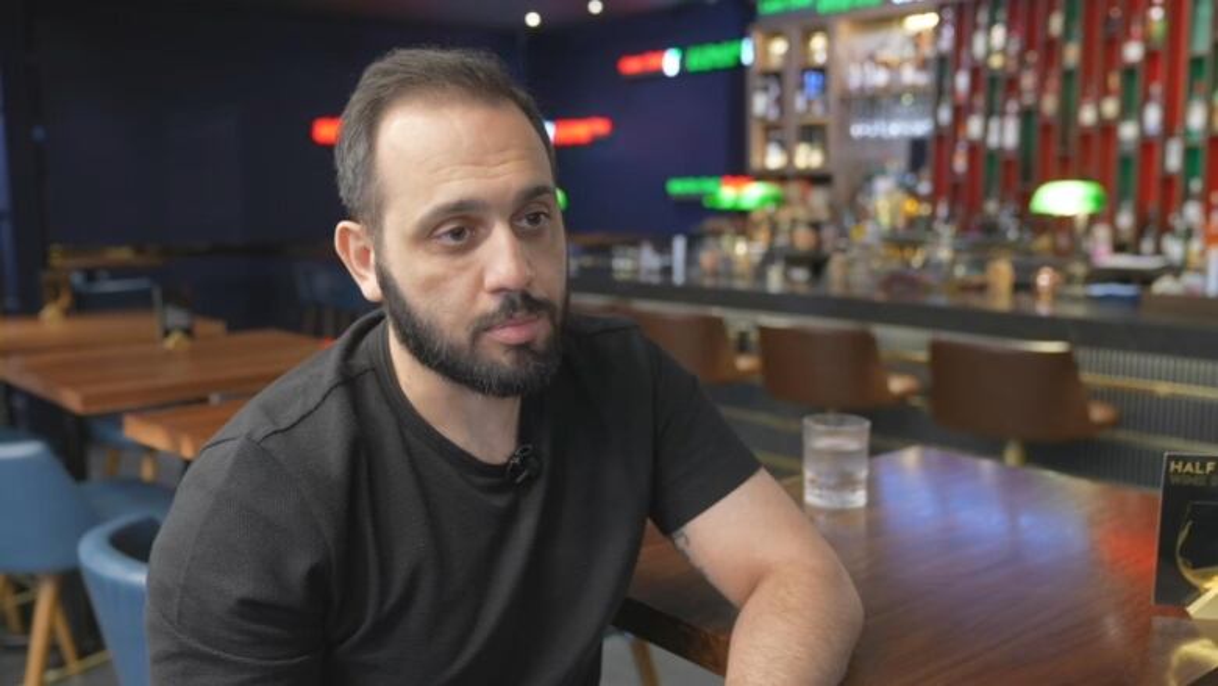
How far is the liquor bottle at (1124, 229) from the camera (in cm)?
755.9
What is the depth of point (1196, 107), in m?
7.12
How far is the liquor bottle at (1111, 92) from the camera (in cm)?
764.5
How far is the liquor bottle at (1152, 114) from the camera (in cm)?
736.3
